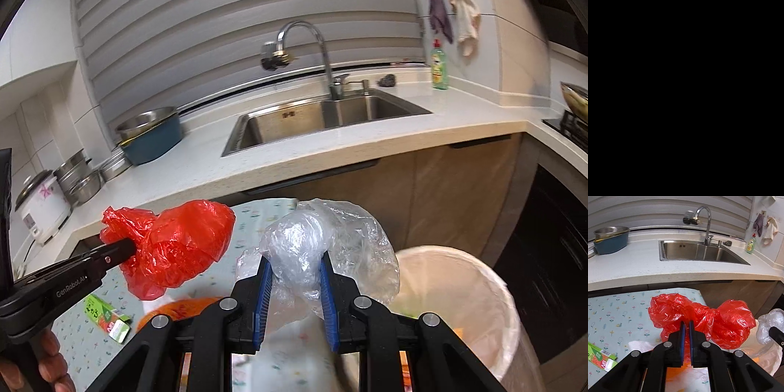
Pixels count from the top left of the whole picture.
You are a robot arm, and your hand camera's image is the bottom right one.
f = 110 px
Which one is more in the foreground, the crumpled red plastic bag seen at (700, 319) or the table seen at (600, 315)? That's the crumpled red plastic bag.
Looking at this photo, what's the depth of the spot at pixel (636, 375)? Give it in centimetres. Roughly 4.8 centimetres.
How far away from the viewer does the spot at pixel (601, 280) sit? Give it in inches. It's about 12.4 inches away.
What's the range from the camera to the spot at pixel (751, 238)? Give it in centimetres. Maybe 78.8 centimetres.
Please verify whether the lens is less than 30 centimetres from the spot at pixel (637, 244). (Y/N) N.
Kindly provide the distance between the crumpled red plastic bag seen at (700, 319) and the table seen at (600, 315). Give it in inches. Approximately 14.0 inches.
